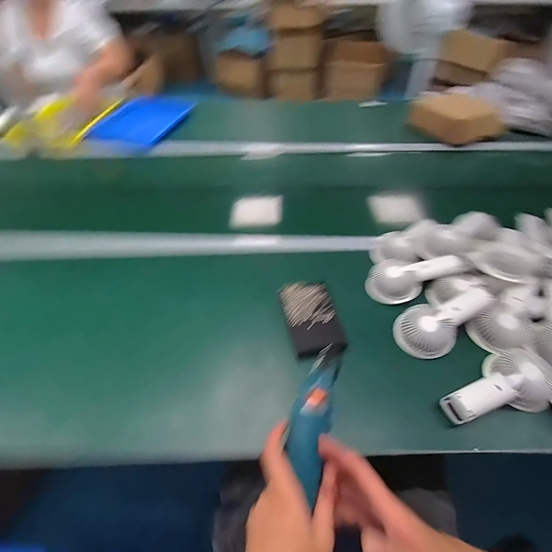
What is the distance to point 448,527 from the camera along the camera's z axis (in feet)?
1.602

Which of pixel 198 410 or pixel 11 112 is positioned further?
pixel 11 112

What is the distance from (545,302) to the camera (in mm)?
532

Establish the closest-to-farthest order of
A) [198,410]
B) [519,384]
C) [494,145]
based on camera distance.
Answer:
[519,384], [198,410], [494,145]

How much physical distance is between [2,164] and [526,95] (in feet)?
5.810

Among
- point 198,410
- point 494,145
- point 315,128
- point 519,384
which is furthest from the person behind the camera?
point 315,128

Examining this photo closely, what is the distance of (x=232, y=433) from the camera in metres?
0.660

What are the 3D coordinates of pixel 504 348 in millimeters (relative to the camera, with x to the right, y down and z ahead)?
(388, 124, 514)

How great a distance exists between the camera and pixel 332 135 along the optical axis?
5.351 ft

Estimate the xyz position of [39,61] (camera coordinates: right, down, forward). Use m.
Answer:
(-1.065, -0.966, 1.359)

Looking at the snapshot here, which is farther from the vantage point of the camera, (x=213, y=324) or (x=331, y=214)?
(x=331, y=214)

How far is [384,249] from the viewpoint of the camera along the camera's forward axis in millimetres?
660

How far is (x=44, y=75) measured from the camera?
1.407 m

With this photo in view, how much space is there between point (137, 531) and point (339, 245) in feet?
3.087

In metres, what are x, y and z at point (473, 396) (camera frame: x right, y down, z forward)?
(0.286, 0.175, 0.439)

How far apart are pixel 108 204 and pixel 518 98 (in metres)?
1.573

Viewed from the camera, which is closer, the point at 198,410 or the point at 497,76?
the point at 198,410

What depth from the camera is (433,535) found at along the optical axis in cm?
28.7

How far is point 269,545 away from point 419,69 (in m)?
1.837

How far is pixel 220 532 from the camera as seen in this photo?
46.0cm

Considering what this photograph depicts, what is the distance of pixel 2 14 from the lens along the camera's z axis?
122.7cm

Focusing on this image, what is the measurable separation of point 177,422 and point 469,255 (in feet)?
2.322

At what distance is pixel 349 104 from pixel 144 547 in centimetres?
175.5
